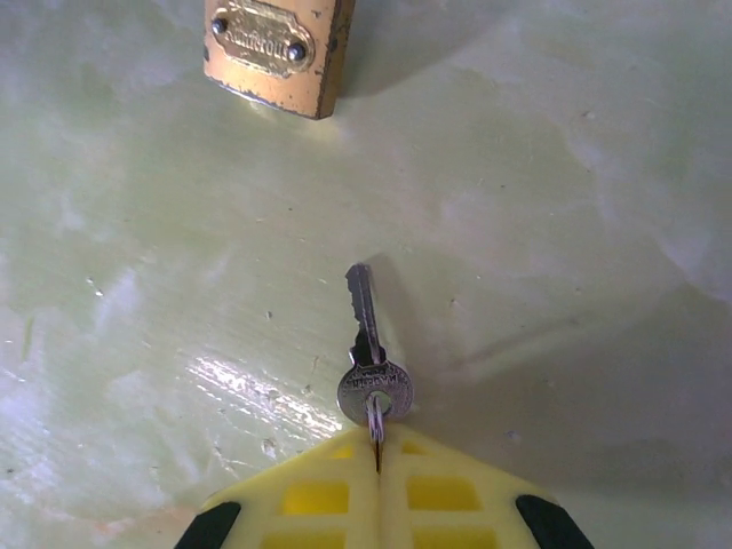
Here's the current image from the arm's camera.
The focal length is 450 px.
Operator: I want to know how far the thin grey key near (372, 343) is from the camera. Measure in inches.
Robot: 3.7 in, roughly.
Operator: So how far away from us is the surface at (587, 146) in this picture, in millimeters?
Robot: I'd say 87 mm.
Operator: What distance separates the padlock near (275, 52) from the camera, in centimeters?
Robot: Somewhere near 8.6 cm.
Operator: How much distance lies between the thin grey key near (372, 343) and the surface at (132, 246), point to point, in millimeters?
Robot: It comes to 67 mm.
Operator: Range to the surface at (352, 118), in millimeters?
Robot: Somewhere near 98 mm.
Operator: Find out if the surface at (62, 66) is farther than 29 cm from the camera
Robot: no
